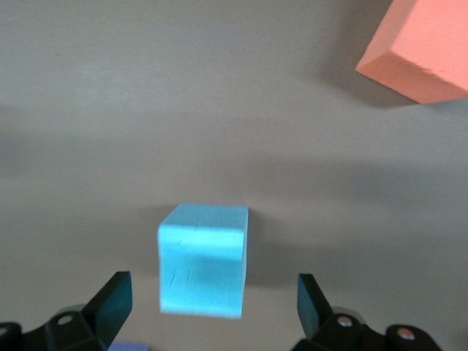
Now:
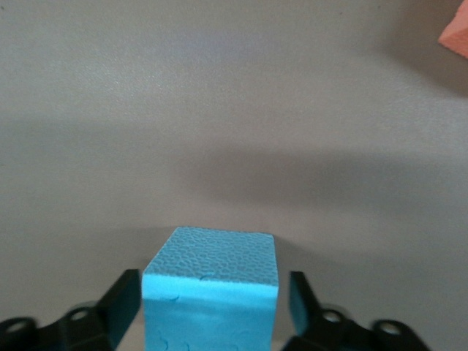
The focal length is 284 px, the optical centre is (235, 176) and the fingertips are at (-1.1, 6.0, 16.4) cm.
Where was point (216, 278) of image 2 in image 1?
[206, 226]
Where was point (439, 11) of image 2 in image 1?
[354, 50]
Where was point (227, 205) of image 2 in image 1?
[215, 186]
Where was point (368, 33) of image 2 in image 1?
[308, 64]
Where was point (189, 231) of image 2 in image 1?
[189, 204]
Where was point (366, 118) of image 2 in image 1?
[312, 125]
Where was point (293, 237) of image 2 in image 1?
[263, 209]
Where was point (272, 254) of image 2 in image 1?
[245, 216]
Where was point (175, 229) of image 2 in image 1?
[179, 204]
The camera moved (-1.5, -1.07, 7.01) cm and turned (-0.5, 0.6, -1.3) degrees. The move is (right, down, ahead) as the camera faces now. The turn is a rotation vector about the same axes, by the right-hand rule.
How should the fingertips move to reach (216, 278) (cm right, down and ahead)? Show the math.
Match in image 1: (206, 226)
Lens distortion: small
Corrected for the turn = (206, 226) rotated by (0.5, -0.6, 1.3) degrees = (202, 223)
Shift in y = 223 - 278 = -55 px
Pixels from centre = 223 - 176 = 47 px
Depth = (focal length * move down - pixels from centre * move ahead) / shift = (284 * (-1.07) - 47 * 7.01) / (-55) = (-303.88 - 329.47) / (-55) = -633.35 / (-55) = 11.5 cm
Right of the camera = (x - centre x) * depth / focal length = (216 - 235) * 11.5 / 284 = -0.8 cm
Down from the camera = (y - centre y) * depth / focal length = (278 - 176) * 11.5 / 284 = 4.1 cm
Offset = (right, down, depth) - fingertips = (-0.8, 4.1, 11.5) - (-1.1, 6.0, 16.4) = (0.3, -1.9, -4.9) cm
Would closing now pinch that exact spot? no
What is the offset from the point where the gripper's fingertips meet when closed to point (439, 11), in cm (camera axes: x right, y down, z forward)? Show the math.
Match in image 1: (354, 50)
Lens distortion: small
Corrected for the turn = (354, 50) rotated by (0.5, -0.6, 1.3) degrees = (354, 50)
Shift in x = 354 - 439 = -85 px
Pixels from centre = 354 - 235 = 119 px
Depth = (focal length * move right - pixels from centre * move ahead) / shift = (284 * (-1.5) - 119 * 7.01) / (-85) = (-426 - 834.19) / (-85) = -1260.19 / (-85) = 14.8 cm
Right of the camera = (x - centre x) * depth / focal length = (439 - 235) * 14.8 / 284 = 10.6 cm
Down from the camera = (y - centre y) * depth / focal length = (11 - 176) * 14.8 / 284 = -8.6 cm
Offset = (right, down, depth) - fingertips = (10.6, -8.6, 14.8) - (-1.1, 6.0, 16.4) = (11.7, -14.6, -1.6) cm
Would closing now pinch that exact spot? no
